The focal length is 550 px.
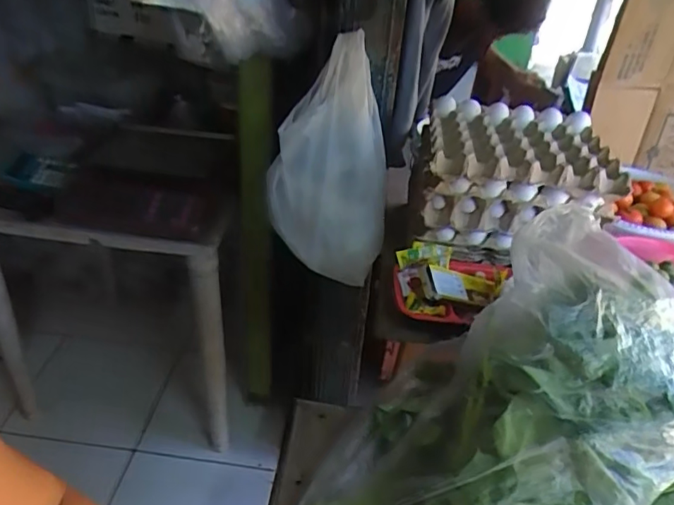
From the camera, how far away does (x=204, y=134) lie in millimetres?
1337

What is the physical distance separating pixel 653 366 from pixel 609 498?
12.8cm

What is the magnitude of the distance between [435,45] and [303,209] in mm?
727

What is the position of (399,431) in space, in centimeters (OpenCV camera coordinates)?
(7.7, 21.9, 67.4)

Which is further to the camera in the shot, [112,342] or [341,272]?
[112,342]

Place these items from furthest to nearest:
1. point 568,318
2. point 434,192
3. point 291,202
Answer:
point 291,202, point 434,192, point 568,318

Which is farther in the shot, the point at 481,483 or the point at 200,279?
the point at 200,279

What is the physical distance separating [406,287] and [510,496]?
395 millimetres

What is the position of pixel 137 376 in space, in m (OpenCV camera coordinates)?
(-0.599, 0.373, 1.659)

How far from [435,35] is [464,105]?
0.466 metres

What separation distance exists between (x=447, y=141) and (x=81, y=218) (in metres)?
0.787

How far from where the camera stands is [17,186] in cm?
125.1

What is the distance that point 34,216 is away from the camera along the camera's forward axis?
3.922 ft

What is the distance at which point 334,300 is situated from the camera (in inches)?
54.66

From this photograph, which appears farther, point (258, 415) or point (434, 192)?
point (258, 415)

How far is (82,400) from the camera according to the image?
164.9 cm

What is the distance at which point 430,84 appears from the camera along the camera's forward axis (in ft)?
4.886

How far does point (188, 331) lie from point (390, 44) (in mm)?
1164

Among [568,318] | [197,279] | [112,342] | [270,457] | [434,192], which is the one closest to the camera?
[568,318]

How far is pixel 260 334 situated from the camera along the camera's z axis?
1.688 meters

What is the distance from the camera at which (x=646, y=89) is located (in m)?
1.084

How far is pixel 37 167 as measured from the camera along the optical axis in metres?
1.289

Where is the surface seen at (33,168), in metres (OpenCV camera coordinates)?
(-0.707, -0.197, 1.285)
